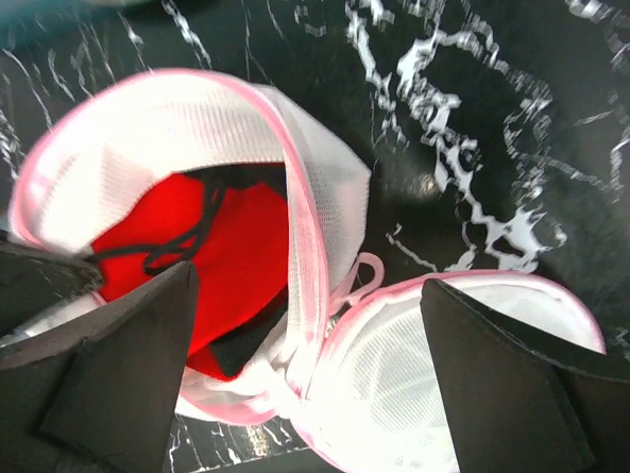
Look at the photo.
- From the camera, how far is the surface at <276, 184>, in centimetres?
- I'd estimate 22.2 cm.
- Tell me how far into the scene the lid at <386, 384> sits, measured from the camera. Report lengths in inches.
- Depth: 8.4 in.
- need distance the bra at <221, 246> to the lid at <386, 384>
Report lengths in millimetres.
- Roughly 110 mm.
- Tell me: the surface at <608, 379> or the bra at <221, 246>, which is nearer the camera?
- The surface at <608, 379> is closer.
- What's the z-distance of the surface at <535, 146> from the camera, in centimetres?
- It's about 22.5 cm away.
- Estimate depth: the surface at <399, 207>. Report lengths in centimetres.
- Looks like 25.1 cm.
